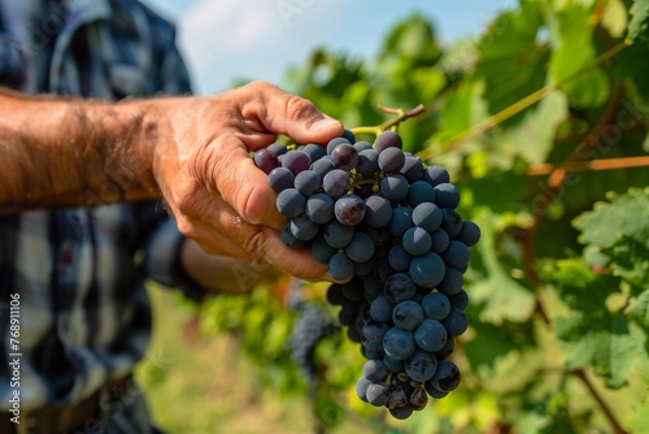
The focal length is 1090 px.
estimated width of the bunch of dark grapes at (382, 257) - 9.0 cm
